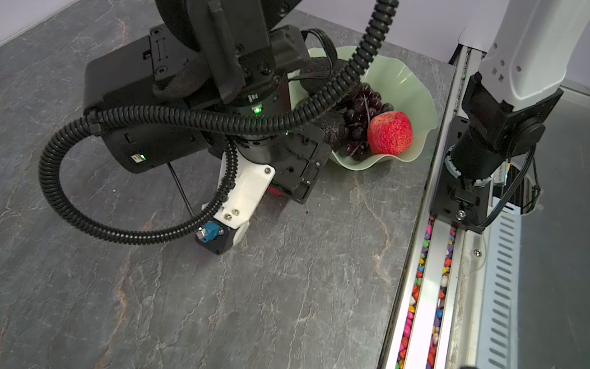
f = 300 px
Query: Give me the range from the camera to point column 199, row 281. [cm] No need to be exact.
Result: Seen from the camera, point column 199, row 281 lies at a depth of 33 cm.
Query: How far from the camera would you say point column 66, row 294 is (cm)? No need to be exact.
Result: The depth of point column 66, row 294 is 31 cm.
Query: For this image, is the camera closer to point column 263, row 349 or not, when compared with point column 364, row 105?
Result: Yep
